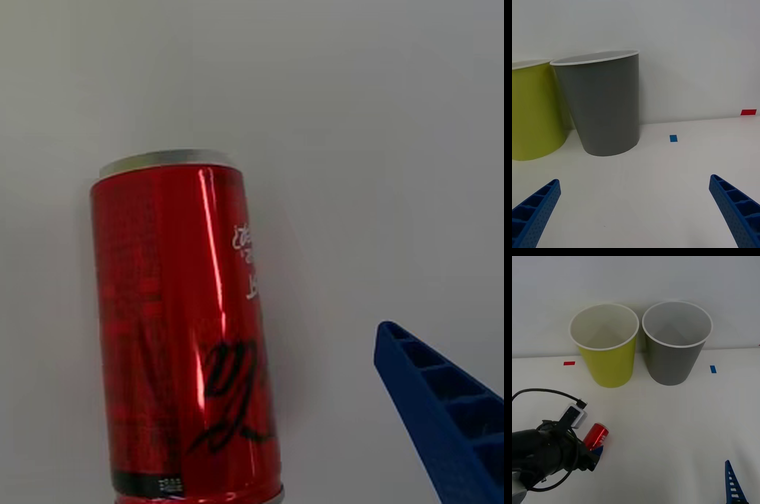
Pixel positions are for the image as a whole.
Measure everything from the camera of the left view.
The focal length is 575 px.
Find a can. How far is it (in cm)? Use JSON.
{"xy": [188, 346], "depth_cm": 16.4}
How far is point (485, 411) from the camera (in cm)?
11.4
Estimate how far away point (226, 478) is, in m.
0.16
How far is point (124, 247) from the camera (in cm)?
17.5
